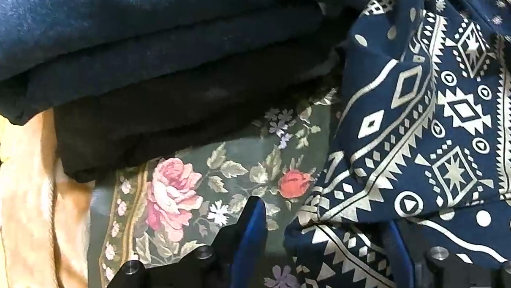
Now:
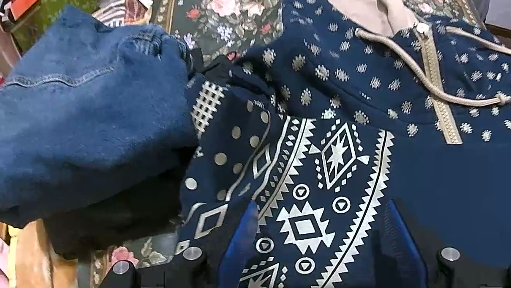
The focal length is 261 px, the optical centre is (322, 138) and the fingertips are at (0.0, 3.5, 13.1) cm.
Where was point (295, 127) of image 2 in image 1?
[431, 19]
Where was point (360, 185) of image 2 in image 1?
[494, 76]
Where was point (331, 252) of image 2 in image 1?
[495, 132]
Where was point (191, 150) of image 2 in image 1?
[354, 11]
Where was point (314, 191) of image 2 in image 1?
[461, 79]
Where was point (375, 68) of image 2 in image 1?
[480, 1]
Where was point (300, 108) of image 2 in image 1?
[434, 8]
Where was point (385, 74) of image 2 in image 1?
[487, 7]
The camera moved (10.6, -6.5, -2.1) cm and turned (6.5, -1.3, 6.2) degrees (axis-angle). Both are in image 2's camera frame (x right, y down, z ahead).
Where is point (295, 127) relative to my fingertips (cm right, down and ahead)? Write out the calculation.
Match in image 1: (431, 19)
Lens distortion: too large to triangulate
Estimated depth ≈ 19.5 cm
Right of the camera = (x - centre x) · depth / focal length = (295 - 322) · 19.5 / 261 = -2.0 cm
Down from the camera = (y - centre y) · depth / focal length = (127 - 138) · 19.5 / 261 = -0.8 cm
From the fingertips = (right, down, depth) - fingertips = (-2.0, -0.8, 19.5) - (0.0, 3.5, 13.1) = (-2.0, -4.3, 6.4) cm
Would closing now pinch that exact spot? no
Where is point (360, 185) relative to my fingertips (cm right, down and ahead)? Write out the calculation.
Match in image 1: (494, 76)
Lens distortion: too large to triangulate
Estimated depth ≈ 17.3 cm
Right of the camera = (x - centre x) · depth / focal length = (360 - 322) · 17.3 / 261 = 2.5 cm
Down from the camera = (y - centre y) · depth / focal length = (185 - 138) · 17.3 / 261 = 3.1 cm
From the fingertips = (right, down, depth) - fingertips = (2.5, 3.1, 17.3) - (0.0, 3.5, 13.1) = (2.5, -0.4, 4.2) cm
Would closing now pinch that exact spot? no
